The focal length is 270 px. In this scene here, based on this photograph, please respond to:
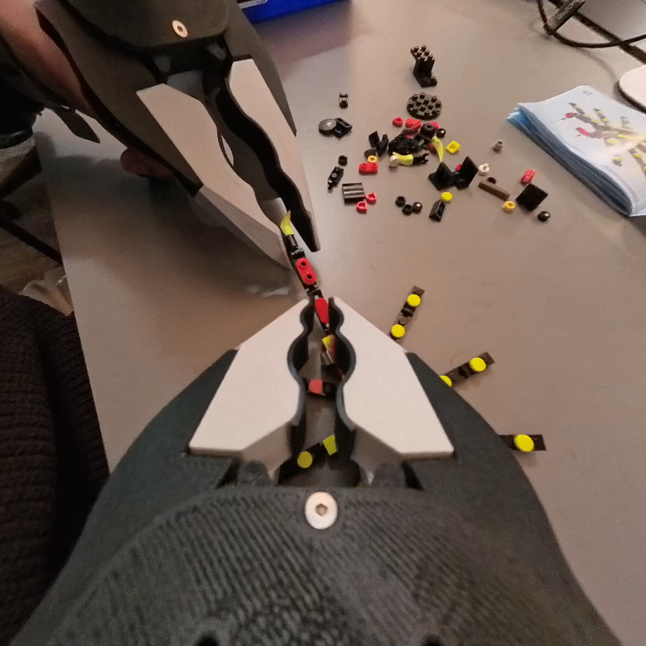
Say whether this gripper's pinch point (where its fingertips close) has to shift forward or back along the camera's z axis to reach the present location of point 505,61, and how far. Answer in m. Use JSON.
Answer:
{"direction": "forward", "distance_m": 0.133}

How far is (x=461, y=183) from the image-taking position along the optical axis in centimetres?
21.8

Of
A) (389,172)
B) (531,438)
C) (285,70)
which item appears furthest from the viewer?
(285,70)

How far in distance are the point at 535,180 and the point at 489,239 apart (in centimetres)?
8.0

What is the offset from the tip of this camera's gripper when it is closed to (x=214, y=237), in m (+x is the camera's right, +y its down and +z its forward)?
(-0.080, -0.049, 0.046)

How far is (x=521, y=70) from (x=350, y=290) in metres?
0.317

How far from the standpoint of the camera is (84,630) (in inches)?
1.48

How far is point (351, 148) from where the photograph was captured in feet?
0.771

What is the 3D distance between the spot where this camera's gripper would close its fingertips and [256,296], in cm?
5.4

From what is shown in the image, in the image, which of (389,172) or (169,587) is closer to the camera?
(169,587)

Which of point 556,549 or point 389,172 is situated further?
point 389,172

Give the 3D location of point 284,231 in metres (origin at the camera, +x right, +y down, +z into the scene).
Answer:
(-0.023, -0.055, 0.163)

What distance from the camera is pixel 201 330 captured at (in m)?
0.173

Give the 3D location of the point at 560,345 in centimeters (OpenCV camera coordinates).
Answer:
(15.3, 1.4, 17.4)

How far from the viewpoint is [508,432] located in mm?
155

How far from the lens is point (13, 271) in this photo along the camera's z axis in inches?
36.86

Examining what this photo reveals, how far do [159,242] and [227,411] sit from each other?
0.573 feet

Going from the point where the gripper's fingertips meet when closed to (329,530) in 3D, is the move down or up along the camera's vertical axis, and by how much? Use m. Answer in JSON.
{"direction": "down", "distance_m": 0.051}

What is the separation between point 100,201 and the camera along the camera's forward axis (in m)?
0.207

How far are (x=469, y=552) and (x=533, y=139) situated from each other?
1.073 ft

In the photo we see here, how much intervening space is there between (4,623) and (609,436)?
0.954 feet

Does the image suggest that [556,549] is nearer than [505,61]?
Yes

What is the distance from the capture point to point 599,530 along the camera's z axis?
138 millimetres

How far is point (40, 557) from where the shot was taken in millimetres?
113

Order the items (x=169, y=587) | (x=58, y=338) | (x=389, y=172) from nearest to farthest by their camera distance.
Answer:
1. (x=169, y=587)
2. (x=58, y=338)
3. (x=389, y=172)

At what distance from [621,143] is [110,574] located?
0.388 metres

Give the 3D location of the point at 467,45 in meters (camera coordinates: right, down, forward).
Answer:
(0.157, -0.302, 0.294)
